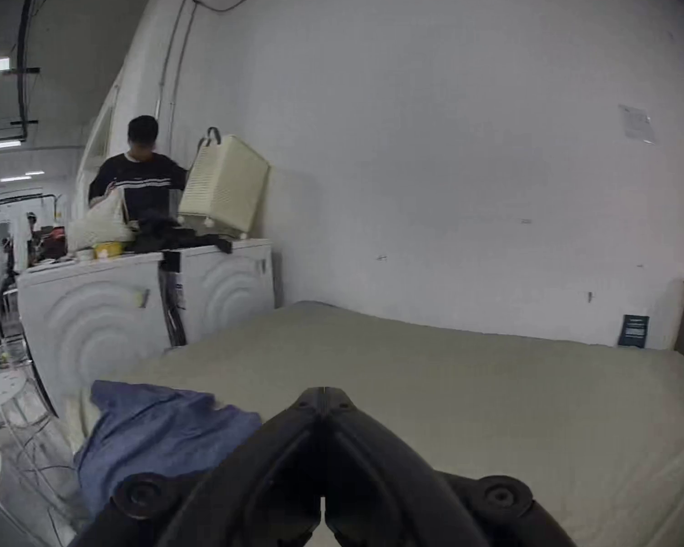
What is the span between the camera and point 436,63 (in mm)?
903

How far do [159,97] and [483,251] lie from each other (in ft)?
7.445

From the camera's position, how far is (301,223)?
4.610 ft

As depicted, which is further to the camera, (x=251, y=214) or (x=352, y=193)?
(x=251, y=214)

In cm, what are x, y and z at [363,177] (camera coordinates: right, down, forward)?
(10.8, -46.1, 118.8)

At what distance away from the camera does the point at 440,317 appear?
110.3 cm

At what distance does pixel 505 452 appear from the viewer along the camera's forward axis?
34.9 cm

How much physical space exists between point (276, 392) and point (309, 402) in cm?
56.8

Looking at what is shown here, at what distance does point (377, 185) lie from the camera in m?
1.163

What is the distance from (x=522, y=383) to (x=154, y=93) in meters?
2.536

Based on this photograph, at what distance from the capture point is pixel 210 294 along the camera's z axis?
1.022 m

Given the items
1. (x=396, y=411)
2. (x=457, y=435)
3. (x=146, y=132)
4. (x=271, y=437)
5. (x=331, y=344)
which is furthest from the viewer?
(x=146, y=132)

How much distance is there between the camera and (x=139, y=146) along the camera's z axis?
104.6 centimetres

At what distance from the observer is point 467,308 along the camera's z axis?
1040mm

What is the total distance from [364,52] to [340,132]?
0.496 m

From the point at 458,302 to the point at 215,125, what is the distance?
2.084 metres

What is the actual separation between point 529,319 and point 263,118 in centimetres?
183.3

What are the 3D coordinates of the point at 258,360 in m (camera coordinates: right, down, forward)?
(-0.253, 0.266, 0.732)

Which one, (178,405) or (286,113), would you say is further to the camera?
(286,113)

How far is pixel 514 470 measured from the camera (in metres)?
0.302

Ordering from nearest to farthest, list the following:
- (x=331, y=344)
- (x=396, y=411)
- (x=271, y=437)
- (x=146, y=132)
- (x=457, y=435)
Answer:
(x=271, y=437) → (x=457, y=435) → (x=396, y=411) → (x=331, y=344) → (x=146, y=132)

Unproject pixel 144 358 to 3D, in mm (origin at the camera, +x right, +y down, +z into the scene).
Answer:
(-730, 318, 743)

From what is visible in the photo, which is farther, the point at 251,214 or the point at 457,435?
the point at 251,214
